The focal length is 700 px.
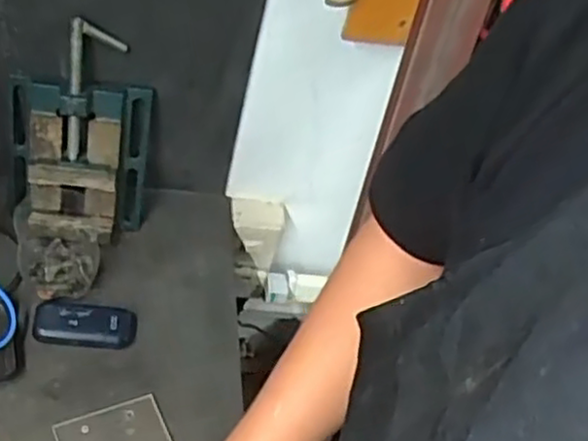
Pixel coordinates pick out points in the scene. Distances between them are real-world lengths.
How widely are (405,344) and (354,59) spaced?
547 millimetres

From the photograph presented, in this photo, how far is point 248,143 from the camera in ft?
2.846

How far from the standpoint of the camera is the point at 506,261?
27.9 cm

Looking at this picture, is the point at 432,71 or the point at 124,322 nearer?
the point at 432,71

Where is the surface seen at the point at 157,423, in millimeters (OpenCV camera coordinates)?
(-142, 213, 705)

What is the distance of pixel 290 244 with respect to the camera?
3.261 feet

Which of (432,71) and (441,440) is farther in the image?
(432,71)

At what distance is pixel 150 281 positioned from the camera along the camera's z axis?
2.644ft

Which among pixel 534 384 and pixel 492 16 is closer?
pixel 534 384

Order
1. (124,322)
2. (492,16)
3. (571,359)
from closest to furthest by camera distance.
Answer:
(571,359) < (492,16) < (124,322)

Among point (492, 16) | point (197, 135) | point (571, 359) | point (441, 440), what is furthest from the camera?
point (197, 135)

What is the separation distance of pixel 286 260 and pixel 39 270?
0.372 meters

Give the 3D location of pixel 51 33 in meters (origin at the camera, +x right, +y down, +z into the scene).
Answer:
(-0.255, -0.196, 0.725)

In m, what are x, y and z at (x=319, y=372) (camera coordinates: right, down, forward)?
(0.016, 0.112, 0.518)

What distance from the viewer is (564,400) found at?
23.4 centimetres

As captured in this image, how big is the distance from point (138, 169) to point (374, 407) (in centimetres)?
57.3

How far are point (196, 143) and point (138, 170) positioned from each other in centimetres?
9.0

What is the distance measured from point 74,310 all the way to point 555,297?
0.599 m

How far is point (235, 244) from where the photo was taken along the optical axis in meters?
0.937

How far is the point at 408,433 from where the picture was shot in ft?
0.955

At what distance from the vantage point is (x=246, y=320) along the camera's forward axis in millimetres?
1142

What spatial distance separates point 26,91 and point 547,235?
64.6cm

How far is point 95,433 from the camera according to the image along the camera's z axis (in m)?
0.677
